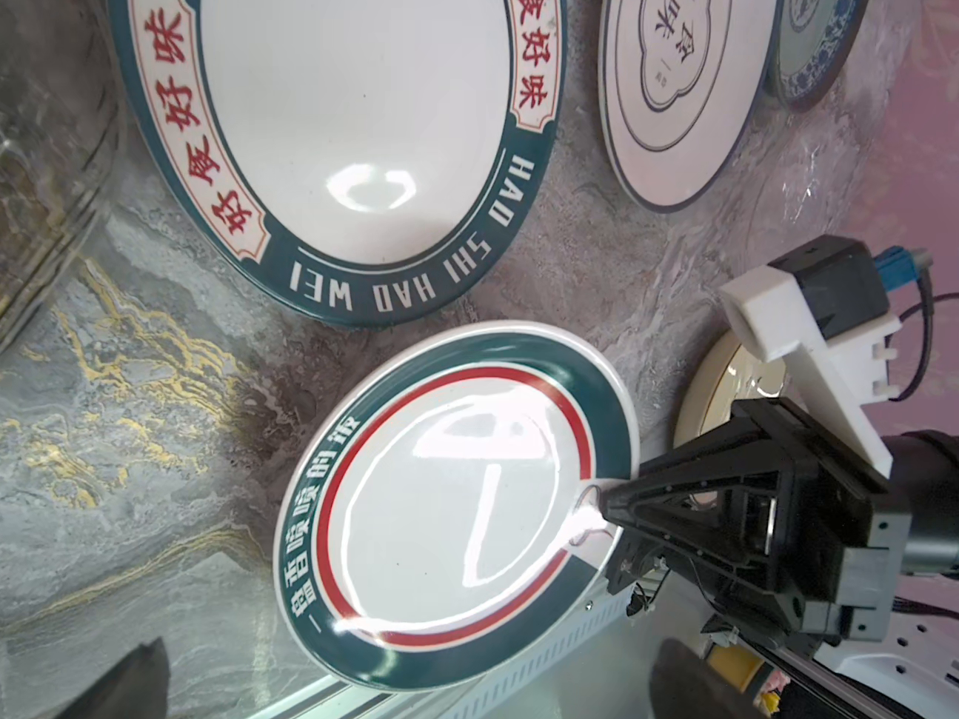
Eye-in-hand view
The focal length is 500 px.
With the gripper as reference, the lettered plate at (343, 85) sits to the left.
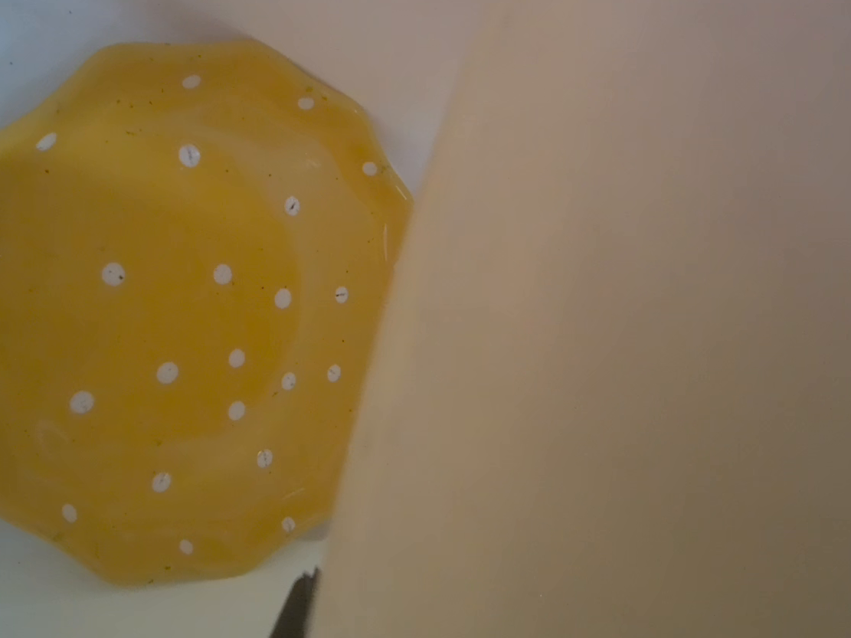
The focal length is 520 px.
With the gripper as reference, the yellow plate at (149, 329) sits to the left.
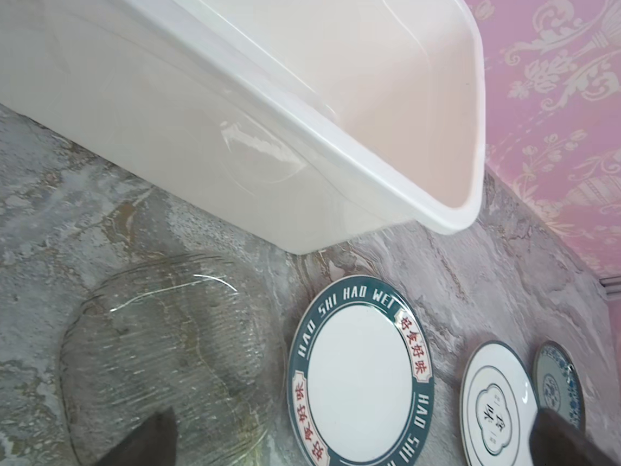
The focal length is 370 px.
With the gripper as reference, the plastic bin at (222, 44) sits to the left.
